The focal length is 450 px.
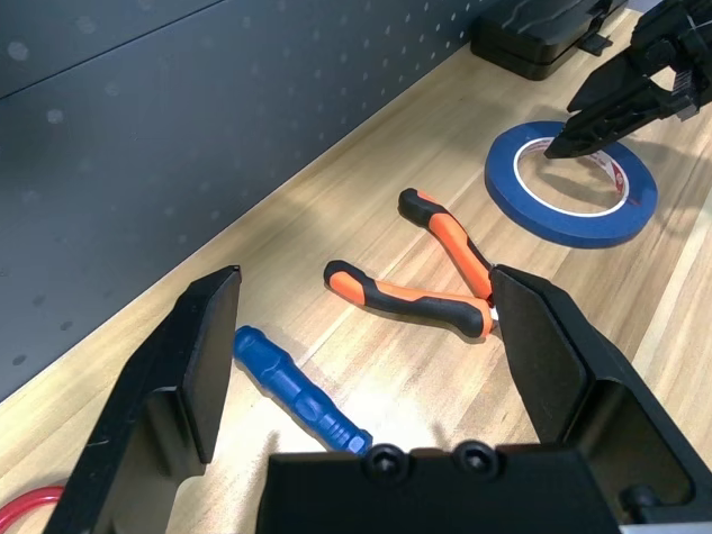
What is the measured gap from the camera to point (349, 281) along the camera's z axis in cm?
26.6

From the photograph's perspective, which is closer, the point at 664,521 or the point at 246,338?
the point at 664,521

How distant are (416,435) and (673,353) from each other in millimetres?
167

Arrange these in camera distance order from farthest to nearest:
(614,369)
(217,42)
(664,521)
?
(217,42) > (614,369) > (664,521)

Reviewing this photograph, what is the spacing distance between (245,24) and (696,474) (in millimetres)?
238

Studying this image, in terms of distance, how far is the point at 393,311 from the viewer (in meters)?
0.262

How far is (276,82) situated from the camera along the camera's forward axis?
25.6 centimetres

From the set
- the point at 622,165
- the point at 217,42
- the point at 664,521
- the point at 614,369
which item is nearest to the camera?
the point at 664,521

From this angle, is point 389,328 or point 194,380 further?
point 389,328

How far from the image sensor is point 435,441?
0.225m

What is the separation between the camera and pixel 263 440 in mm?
224

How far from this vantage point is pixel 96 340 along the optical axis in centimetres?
24.5

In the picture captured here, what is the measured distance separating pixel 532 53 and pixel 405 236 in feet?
0.815

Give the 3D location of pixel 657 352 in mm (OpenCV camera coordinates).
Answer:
(181, 51, 264)

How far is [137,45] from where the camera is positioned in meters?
0.182

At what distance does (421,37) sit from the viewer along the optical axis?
37.3 cm

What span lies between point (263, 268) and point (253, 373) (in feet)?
0.257

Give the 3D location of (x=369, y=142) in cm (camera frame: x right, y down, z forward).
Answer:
(1.1, -10.0, 35.8)

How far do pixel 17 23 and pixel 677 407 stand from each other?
346 millimetres

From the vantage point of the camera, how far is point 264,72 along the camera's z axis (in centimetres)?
24.4

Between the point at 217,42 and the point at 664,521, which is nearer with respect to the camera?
the point at 664,521

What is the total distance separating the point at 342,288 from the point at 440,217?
0.286ft

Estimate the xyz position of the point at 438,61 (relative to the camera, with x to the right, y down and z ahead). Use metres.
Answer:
(0.078, -0.196, 0.422)
